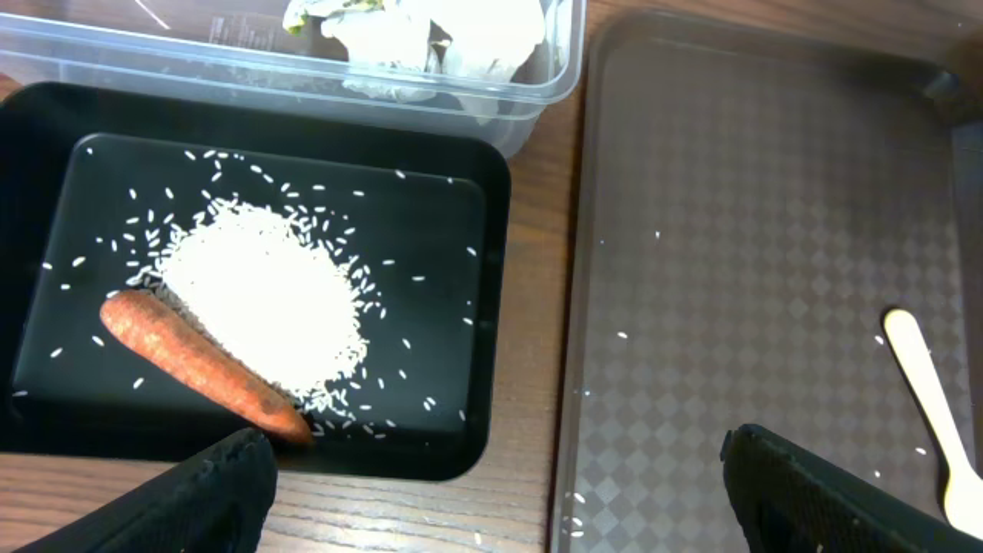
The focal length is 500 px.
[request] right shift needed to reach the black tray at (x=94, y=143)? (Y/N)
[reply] N
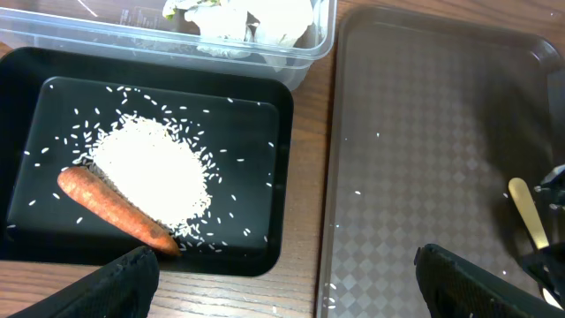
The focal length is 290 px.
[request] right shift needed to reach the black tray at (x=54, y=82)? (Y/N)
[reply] N
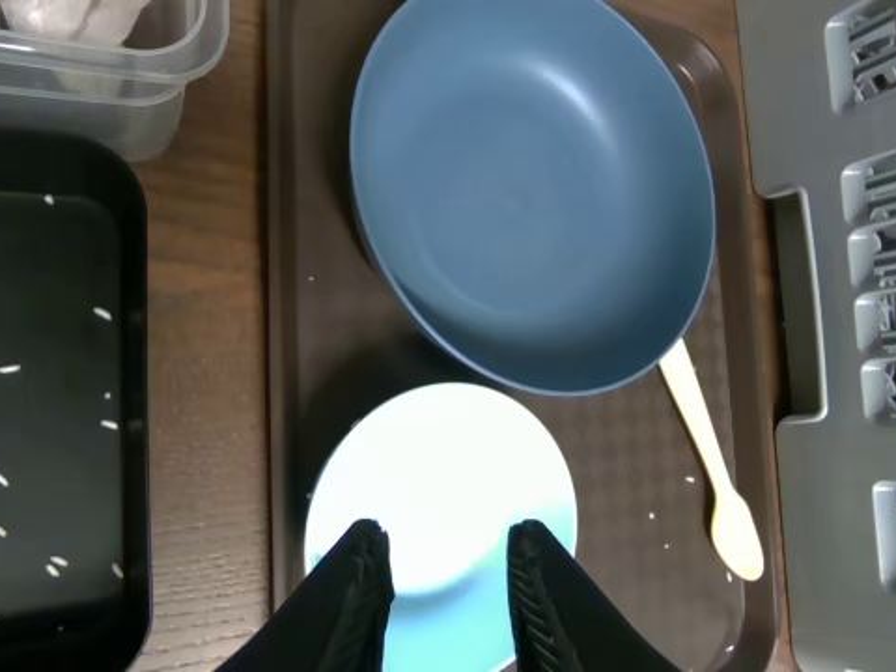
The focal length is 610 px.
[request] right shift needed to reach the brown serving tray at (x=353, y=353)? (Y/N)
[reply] N
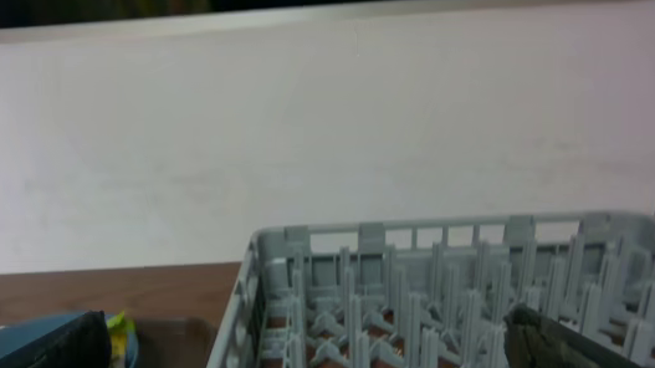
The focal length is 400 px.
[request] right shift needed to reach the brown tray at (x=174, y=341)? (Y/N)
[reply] N
